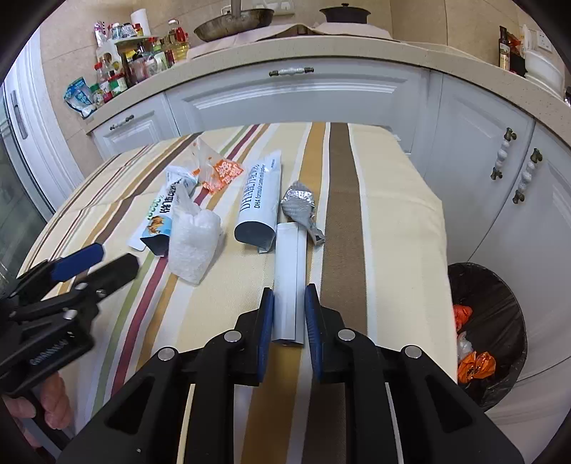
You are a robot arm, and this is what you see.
Which would the camera see as farther away: the long white paper sleeve seen at (289, 271) or the cloth-covered table seen at (392, 200)? -> The cloth-covered table
Has the point at (276, 174) got more than 14cm of space between it and the camera? (yes/no) -> Yes
Estimate how far from the lens the tube-like pack seen at (258, 203) is. A rough figure will do. -> 16cm
From the camera's point of view, is the point at (224, 183) more than 10cm away? (yes/no) -> Yes
What's the distance to the crumpled foil seen at (299, 207) from the camera position? A rough figure will do. -> 16cm
How much distance separates the camera from the point at (252, 263)? A rough figure will do. -> 16cm
